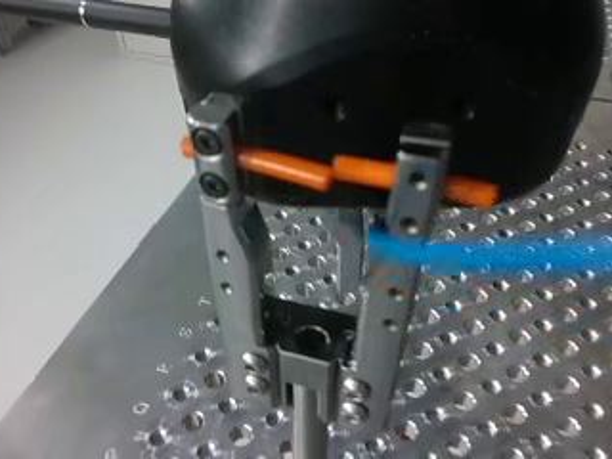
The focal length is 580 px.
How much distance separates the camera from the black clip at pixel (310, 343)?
The z-distance from the camera to the black clip at pixel (310, 343) is 105 mm.
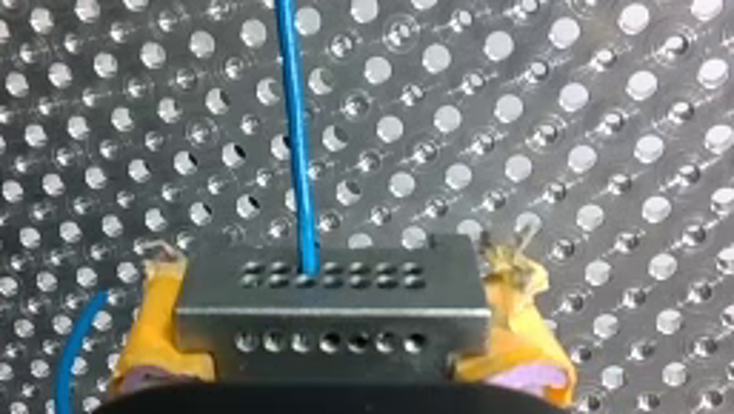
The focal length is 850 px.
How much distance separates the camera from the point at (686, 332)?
The z-distance from the camera to the point at (686, 332) is 292 mm.
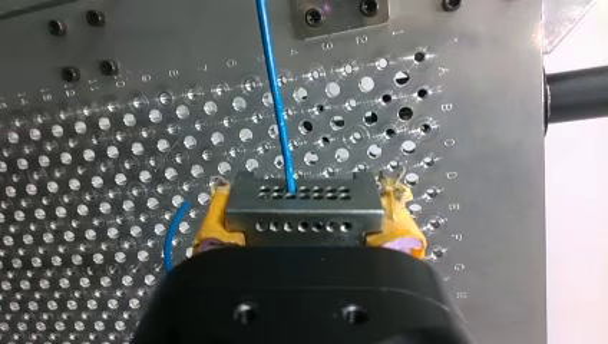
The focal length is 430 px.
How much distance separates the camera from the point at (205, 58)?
The z-distance from the camera to the point at (205, 58) is 268 mm.
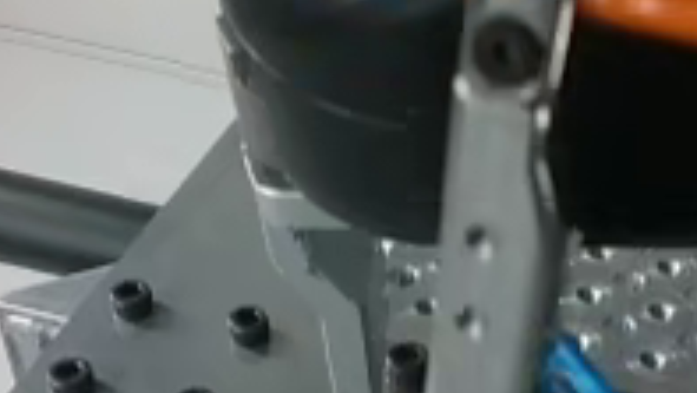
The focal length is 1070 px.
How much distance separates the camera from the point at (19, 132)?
The z-distance from the camera to the point at (19, 132) is 1625 mm.
